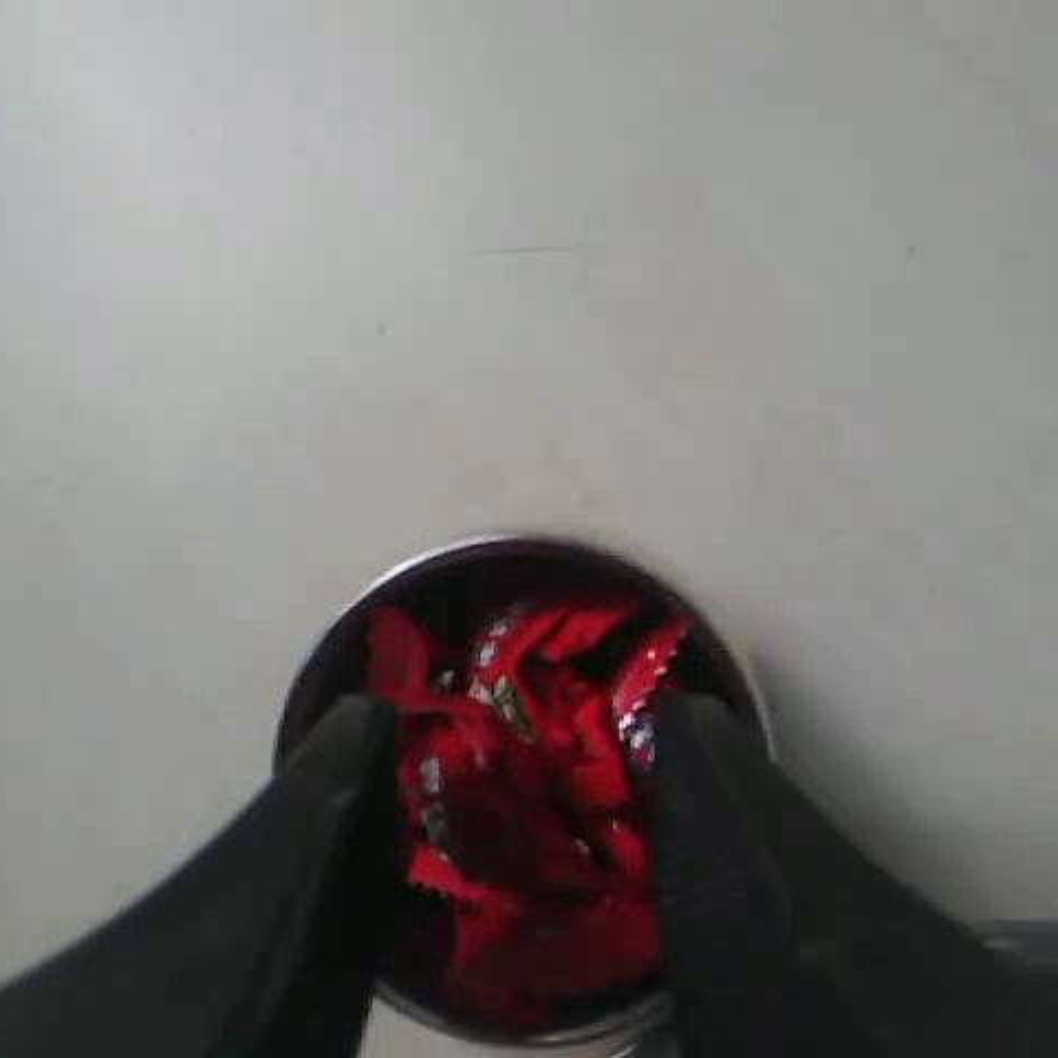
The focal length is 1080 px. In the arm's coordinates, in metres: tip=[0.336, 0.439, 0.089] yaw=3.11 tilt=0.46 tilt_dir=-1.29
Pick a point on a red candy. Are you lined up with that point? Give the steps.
Red candy: at (527, 843)
Going straight down, the gripper lands at: (562, 726)
Offset right in the picture ~ -0.004 m
Offset up in the picture ~ -0.016 m
Picture right, in the arm's axes = (cos(yaw), sin(yaw)) = (cos(3.11), sin(3.11)) = (-1.000, 0.032)
Picture up, in the arm's axes = (-sin(yaw), cos(yaw)) = (-0.032, -1.000)
Move = offset right * picture right + offset up * picture up = -0.004 * (-1.000, 0.032) + (-0.016) * (-0.032, -1.000) = (0.005, 0.016) m
New position = tip + move = (0.336, 0.439) + (0.005, 0.016) = (0.341, 0.455) m
Length of the move = sqrt(0.005**2 + 0.016**2) = 0.017 m
Lined up (within 0.02 m)? 0.017 < 0.02, so yes
